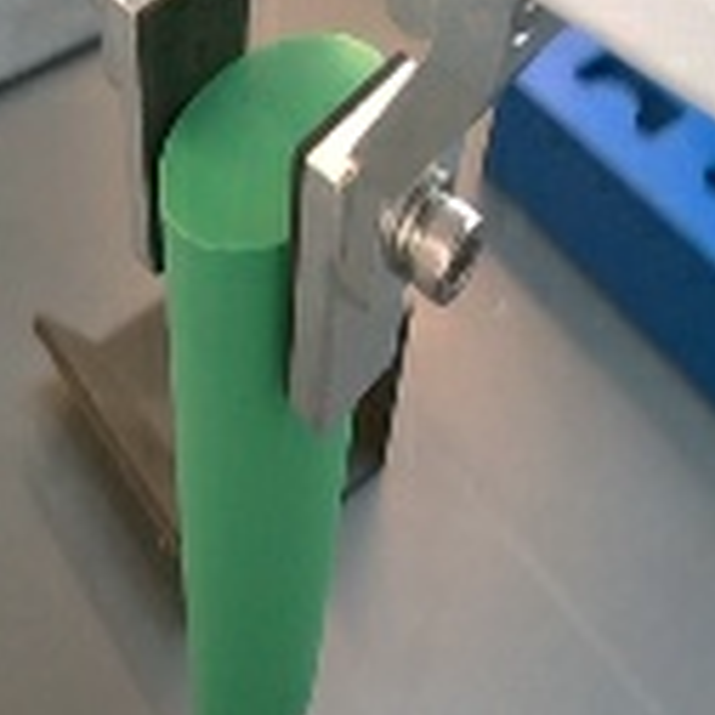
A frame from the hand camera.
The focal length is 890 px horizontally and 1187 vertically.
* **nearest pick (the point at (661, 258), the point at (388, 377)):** The point at (388, 377).
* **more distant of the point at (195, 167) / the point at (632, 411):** The point at (632, 411).
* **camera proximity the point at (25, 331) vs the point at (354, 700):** The point at (354, 700).
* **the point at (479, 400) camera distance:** 0.429 meters.
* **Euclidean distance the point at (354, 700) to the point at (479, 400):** 0.134 meters.
